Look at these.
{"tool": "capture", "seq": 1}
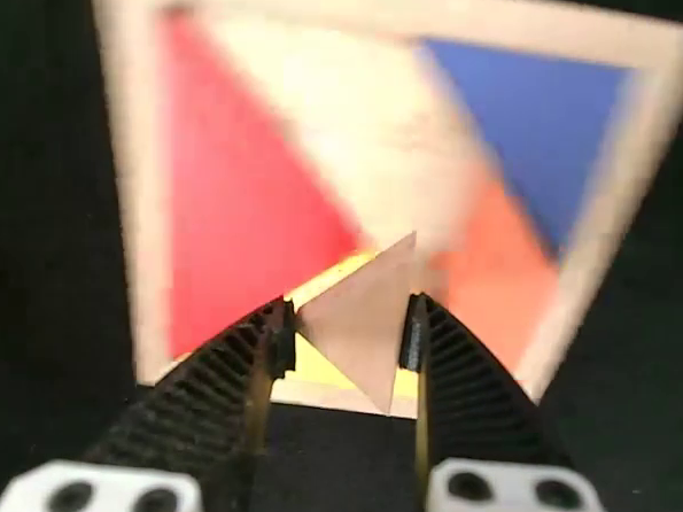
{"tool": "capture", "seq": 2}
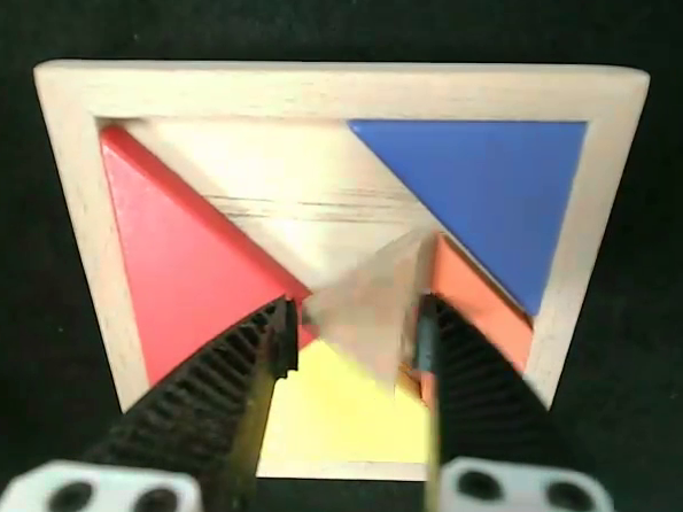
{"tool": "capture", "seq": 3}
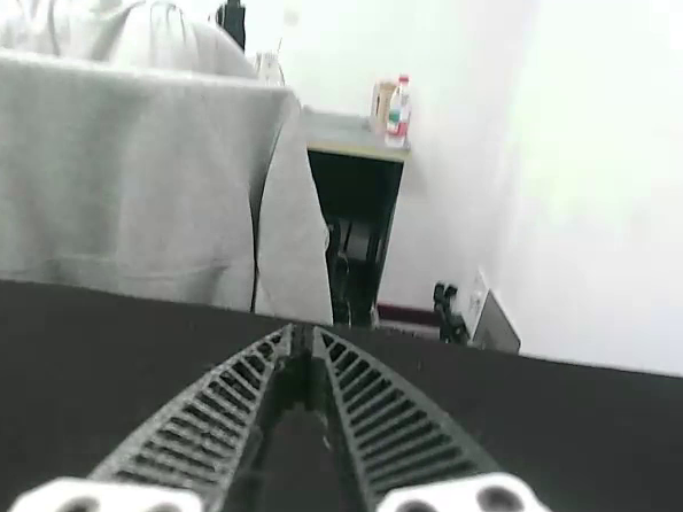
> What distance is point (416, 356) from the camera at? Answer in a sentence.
Relative to the camera, point (416, 356) sits at a depth of 19.2 in.
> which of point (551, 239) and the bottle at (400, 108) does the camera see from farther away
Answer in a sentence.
Of the pair point (551, 239) and the bottle at (400, 108), the one farther out is the bottle at (400, 108).
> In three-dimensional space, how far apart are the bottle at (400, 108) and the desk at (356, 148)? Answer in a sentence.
A string stretched from the bottle at (400, 108) to the desk at (356, 148) would measure 9.5 in.
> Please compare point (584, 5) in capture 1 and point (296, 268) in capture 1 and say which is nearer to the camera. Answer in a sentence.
Between point (584, 5) in capture 1 and point (296, 268) in capture 1, the one that comes first in depth is point (584, 5) in capture 1.
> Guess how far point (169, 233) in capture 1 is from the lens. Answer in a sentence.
From the lens, point (169, 233) in capture 1 is about 5.4 in away.
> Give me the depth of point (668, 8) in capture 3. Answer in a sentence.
Along the camera's viewing axis, point (668, 8) in capture 3 is 42.8 in out.
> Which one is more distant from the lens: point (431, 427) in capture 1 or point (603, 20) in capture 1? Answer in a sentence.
Comparing point (431, 427) in capture 1 with point (603, 20) in capture 1, the object at greater depth is point (603, 20) in capture 1.
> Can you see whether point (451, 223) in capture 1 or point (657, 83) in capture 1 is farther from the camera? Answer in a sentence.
Between point (451, 223) in capture 1 and point (657, 83) in capture 1, the greater distance from the camera belongs to point (451, 223) in capture 1.
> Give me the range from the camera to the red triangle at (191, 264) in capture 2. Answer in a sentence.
In camera coordinates, the red triangle at (191, 264) in capture 2 has a depth of 5.2 in.
